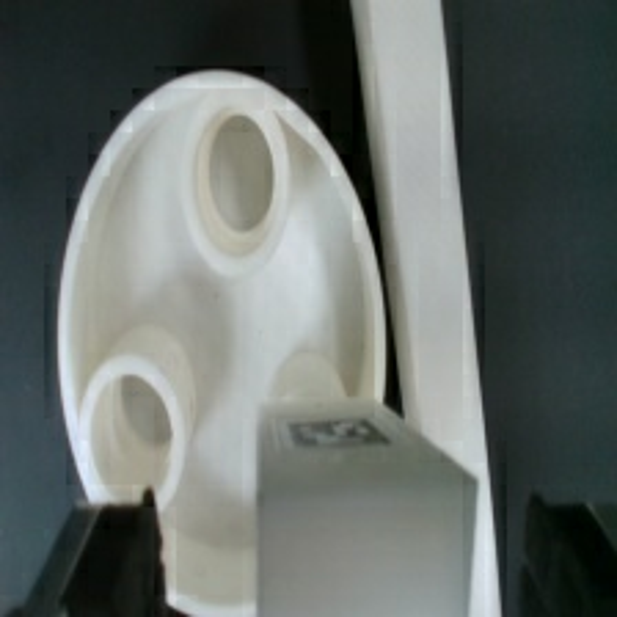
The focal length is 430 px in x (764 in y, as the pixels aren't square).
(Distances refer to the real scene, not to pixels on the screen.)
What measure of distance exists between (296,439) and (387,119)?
64 mm

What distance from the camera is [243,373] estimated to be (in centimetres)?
16.0

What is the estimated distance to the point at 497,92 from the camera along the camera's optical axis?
16.0 centimetres

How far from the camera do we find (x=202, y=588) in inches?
6.06

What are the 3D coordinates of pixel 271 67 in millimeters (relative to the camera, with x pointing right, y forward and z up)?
(-15, 153, 47)

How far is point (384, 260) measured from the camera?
0.15 m

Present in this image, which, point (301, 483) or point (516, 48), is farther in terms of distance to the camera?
point (516, 48)

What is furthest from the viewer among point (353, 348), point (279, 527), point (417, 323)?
point (353, 348)

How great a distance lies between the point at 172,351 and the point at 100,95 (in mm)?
55

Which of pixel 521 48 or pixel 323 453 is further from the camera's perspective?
pixel 521 48

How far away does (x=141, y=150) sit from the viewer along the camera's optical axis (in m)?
0.15

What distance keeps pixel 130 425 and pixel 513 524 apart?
0.15 metres

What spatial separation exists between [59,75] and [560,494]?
8.40 inches

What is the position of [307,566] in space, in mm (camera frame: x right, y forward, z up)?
(-1, 76, -26)

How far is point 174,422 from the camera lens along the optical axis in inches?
5.59

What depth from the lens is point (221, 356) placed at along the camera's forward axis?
159 mm

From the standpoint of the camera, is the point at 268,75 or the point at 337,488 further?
the point at 268,75

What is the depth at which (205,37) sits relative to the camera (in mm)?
151

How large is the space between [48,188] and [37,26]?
0.101 feet

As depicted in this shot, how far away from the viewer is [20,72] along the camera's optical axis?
0.488 ft

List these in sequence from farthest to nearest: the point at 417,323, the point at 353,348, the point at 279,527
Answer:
the point at 353,348 > the point at 417,323 > the point at 279,527

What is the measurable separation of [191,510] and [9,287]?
8.0cm

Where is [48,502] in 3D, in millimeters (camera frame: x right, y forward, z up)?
(-103, 170, -44)
